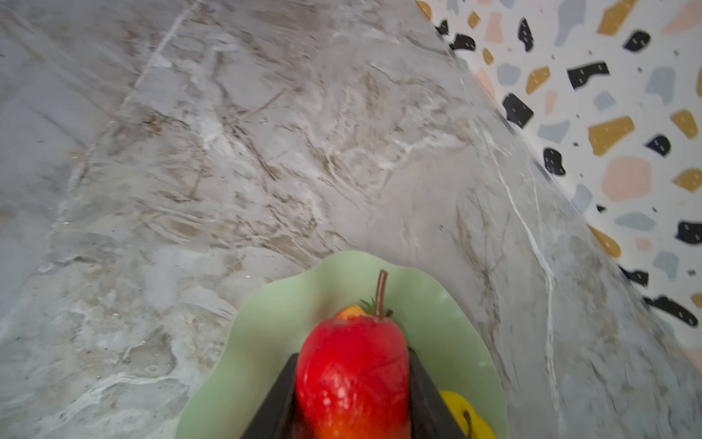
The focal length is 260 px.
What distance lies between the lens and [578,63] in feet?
1.164

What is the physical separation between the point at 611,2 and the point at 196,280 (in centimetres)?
54.5

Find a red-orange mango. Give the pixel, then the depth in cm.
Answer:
(352,383), 6.8 cm

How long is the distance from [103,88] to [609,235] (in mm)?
686

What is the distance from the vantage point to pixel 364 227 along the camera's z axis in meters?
0.296

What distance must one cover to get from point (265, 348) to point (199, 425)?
0.050 metres

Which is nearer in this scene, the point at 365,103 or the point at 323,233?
the point at 323,233

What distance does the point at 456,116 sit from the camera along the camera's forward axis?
401 mm

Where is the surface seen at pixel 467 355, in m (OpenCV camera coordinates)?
(0.097, 0.105, 0.217)

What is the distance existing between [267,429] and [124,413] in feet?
0.713

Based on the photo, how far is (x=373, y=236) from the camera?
0.295 meters

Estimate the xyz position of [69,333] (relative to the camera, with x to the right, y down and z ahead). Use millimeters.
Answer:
(-213, 80, 202)

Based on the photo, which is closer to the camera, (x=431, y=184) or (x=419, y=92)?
(x=431, y=184)

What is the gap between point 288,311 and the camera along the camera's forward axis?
0.196 m

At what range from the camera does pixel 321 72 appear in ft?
1.183

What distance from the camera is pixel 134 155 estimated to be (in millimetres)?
259

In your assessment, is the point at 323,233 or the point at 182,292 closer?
the point at 182,292

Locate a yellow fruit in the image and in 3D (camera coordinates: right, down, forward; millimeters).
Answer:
(476, 424), at (89, 135, 186)

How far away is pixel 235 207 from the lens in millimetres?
267
